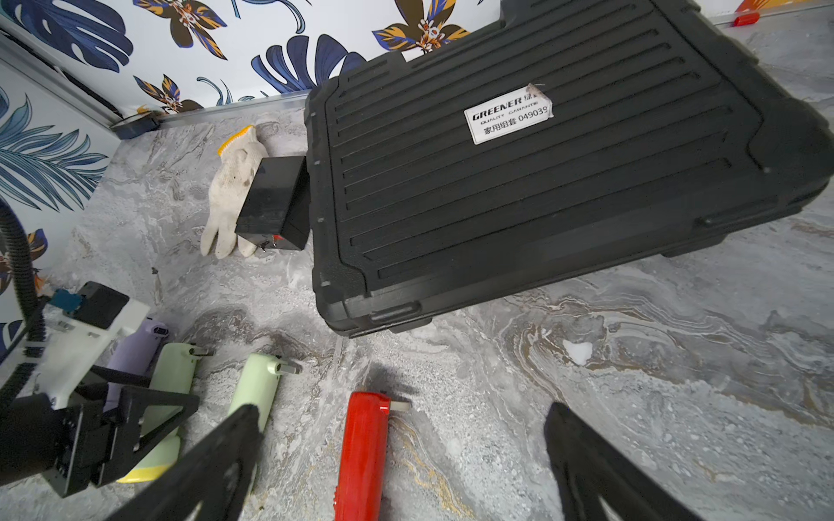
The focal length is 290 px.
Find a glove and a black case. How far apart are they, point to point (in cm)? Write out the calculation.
Glove: pixel (241, 153), depth ~ 42.7 cm
Black case: pixel (679, 153), depth ~ 19.7 cm
Difference across the image ~ 43.1 cm
Depth difference = 42.7 - 19.7 = 23.0 cm
Distance = sqrt(difference across the image**2 + depth difference**2) = sqrt(43.1**2 + 23.0**2) = 48.9 cm
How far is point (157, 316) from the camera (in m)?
0.395
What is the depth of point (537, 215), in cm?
21.2
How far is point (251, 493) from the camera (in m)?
0.277
